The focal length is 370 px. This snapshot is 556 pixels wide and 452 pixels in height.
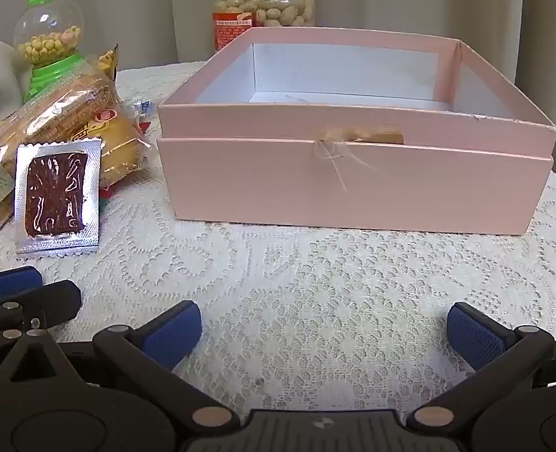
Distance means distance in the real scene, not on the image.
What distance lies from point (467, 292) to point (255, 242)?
0.107 meters

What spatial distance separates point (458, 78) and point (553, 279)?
223 millimetres

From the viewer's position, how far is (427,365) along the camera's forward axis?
0.427 ft

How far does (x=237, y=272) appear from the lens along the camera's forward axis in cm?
17.8

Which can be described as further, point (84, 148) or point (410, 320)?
point (84, 148)

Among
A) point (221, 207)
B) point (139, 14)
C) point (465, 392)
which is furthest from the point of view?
point (139, 14)

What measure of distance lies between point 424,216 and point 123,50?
19.98 inches

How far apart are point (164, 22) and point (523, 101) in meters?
0.500

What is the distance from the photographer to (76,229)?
20.1cm

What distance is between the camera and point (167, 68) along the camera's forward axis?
1.535 feet

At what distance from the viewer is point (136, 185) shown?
246 mm

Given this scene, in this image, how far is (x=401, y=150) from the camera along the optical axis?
0.530 ft

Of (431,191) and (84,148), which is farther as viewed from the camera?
(84,148)

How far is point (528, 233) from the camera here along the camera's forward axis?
18.0 centimetres

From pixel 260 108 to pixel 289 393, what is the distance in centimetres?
12.1

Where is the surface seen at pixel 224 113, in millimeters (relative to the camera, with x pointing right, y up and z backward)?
(-26, 53, -170)

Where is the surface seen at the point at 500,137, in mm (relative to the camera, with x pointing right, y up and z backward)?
(102, 41, -148)

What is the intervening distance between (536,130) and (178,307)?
171 millimetres

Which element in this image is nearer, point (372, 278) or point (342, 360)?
point (342, 360)

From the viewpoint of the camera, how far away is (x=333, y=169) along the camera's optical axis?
0.573 ft

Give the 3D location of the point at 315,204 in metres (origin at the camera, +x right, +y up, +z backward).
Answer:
(0.019, 0.011, -0.189)

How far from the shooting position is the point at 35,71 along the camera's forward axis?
341 millimetres

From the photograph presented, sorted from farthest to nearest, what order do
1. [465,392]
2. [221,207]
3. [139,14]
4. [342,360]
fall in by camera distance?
1. [139,14]
2. [221,207]
3. [342,360]
4. [465,392]
